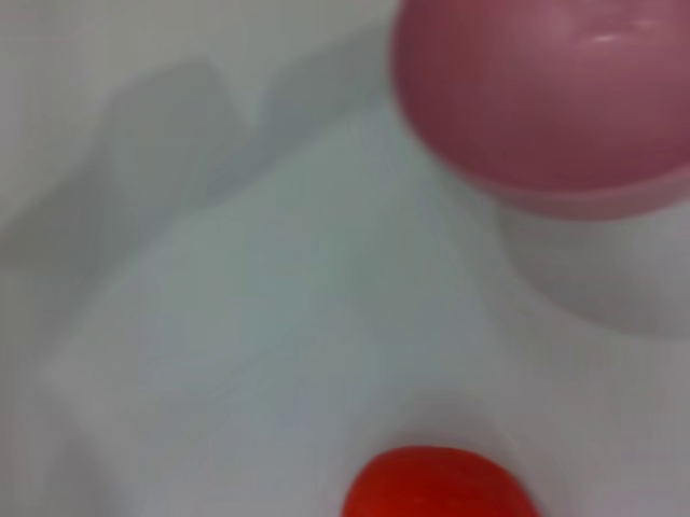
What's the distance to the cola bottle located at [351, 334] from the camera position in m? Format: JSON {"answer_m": null}
